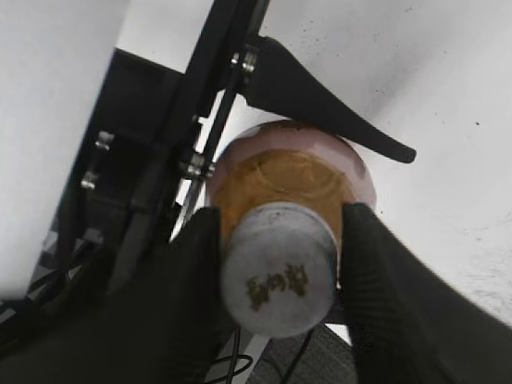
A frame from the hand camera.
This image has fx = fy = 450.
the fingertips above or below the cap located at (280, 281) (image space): above
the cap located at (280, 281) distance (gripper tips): 0.7 inches
